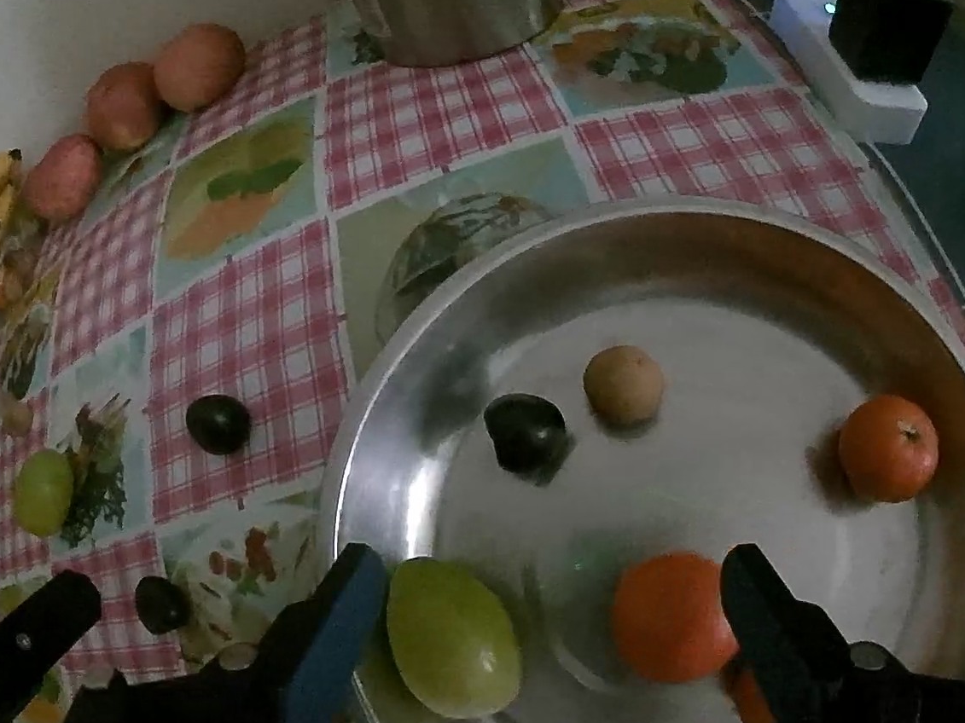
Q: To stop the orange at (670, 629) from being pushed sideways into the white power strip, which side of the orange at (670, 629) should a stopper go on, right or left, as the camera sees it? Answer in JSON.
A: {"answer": "right"}
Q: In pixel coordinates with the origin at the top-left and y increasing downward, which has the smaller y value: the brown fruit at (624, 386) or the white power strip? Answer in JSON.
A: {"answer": "the white power strip"}
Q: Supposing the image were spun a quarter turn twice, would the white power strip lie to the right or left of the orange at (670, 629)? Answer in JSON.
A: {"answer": "left"}
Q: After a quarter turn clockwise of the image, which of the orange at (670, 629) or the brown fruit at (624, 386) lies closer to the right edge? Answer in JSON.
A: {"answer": "the brown fruit"}
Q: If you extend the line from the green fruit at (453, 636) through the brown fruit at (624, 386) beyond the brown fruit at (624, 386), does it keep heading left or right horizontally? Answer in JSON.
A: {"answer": "right"}
